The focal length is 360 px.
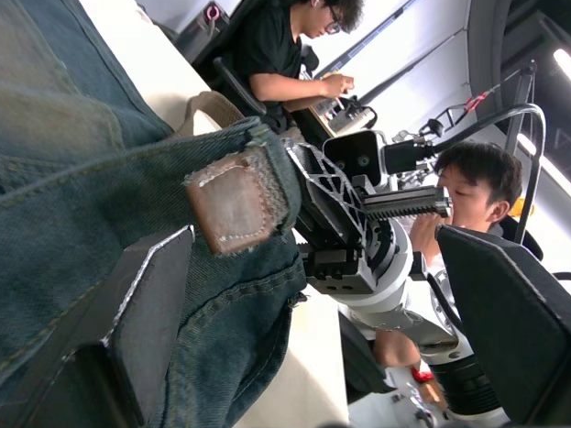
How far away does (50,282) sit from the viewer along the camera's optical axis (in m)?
0.13

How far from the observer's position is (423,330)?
27.9 centimetres

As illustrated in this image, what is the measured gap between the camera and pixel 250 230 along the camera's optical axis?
13.3 cm

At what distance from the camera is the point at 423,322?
0.27 meters

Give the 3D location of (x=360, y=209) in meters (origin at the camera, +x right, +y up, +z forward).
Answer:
(0.042, 0.002, 0.202)

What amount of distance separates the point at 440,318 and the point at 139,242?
0.845 ft

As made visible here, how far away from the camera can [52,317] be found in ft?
0.41

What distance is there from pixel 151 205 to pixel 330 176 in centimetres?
8.0

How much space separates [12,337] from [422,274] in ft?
0.71

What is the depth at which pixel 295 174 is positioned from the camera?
15.3 cm

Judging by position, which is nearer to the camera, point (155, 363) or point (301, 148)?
point (155, 363)

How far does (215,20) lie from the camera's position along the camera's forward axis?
86.9 cm

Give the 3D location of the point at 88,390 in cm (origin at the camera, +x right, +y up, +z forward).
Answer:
(-3.0, -2.7, 5.5)

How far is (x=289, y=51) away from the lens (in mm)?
1369

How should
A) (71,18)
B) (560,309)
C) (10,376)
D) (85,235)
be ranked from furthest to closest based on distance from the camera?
(71,18)
(85,235)
(10,376)
(560,309)

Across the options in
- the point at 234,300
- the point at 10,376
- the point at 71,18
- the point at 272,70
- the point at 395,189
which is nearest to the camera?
the point at 10,376

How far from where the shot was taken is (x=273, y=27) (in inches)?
49.17

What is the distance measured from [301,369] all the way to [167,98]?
0.983 feet

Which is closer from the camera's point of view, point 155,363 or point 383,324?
point 155,363

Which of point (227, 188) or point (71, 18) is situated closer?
point (227, 188)

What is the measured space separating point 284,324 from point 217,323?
0.04 meters

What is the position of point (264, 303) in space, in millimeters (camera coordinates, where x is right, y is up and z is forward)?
(-11, -47, 189)

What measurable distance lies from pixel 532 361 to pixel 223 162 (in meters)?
0.10
